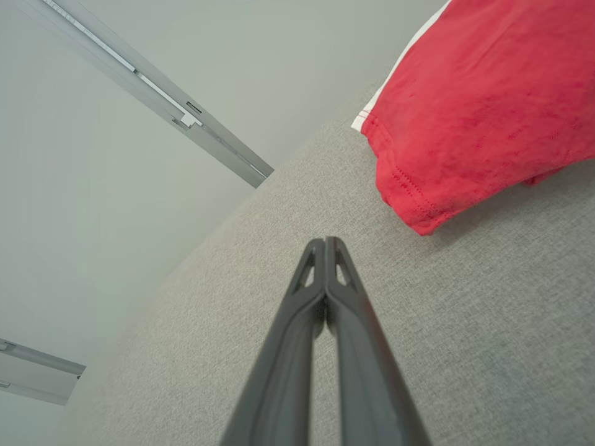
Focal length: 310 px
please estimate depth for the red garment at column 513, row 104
Depth: 13.6 centimeters.

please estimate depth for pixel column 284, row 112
Depth: 71.9 centimeters.

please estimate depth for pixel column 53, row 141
Depth: 68.7 centimeters.

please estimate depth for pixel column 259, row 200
Depth: 42.0 centimeters.

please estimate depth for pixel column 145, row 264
Depth: 91.0 centimeters.

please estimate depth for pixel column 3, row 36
Depth: 57.0 centimeters.

